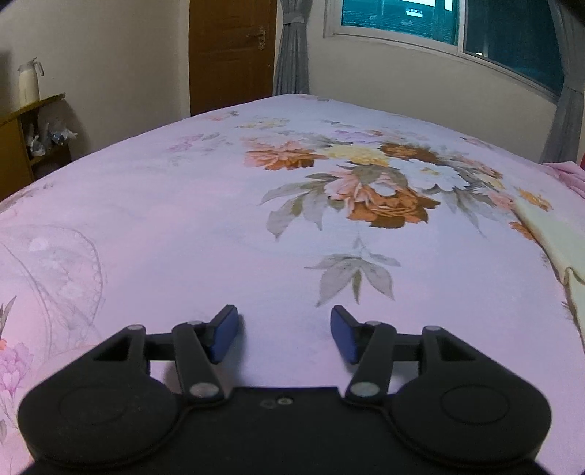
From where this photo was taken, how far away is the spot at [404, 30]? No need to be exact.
1155 millimeters
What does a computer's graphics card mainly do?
It processes and produces the images shown on the screen.
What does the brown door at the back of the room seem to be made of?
Wood
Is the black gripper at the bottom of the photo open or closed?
Open
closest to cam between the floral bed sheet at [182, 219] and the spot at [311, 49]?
the floral bed sheet at [182, 219]
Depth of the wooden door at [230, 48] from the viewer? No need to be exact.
1619 millimeters
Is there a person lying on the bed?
No
